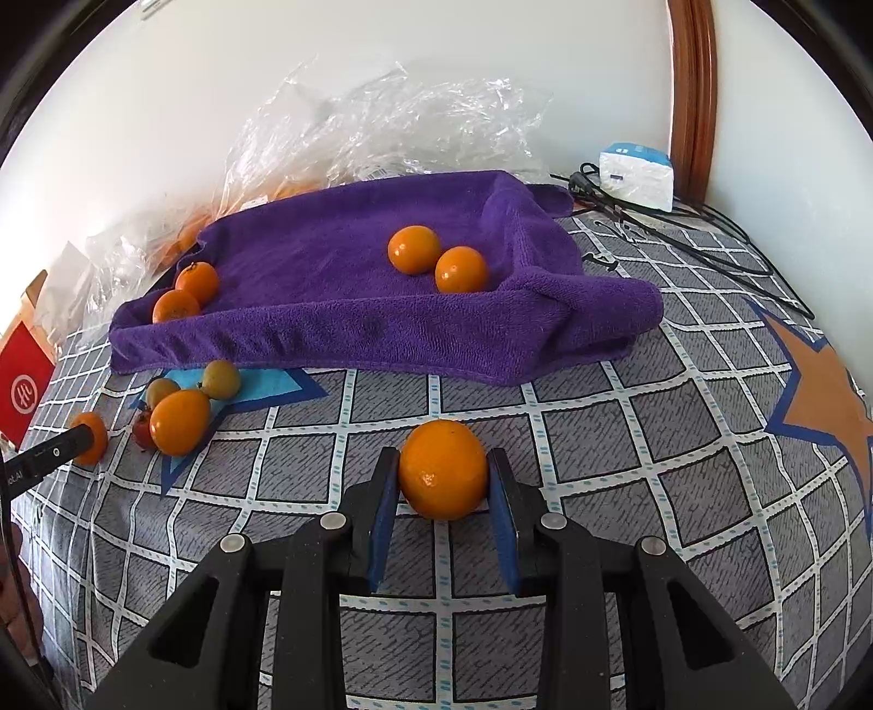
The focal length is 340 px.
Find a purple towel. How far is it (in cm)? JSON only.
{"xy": [310, 291], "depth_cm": 21.7}
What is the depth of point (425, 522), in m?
0.114
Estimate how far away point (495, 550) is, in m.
0.105
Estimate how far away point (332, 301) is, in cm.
14.9
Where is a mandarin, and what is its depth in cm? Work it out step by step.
Location: (443, 467)
Opposite edges: (398, 469), (487, 469)
Size in the image = 487 - 398 = 89 px
Actual size ≈ 2.8 cm
Depth = focal length * actual size / size in the image = 340 * 2.8 / 89 = 10.7 cm
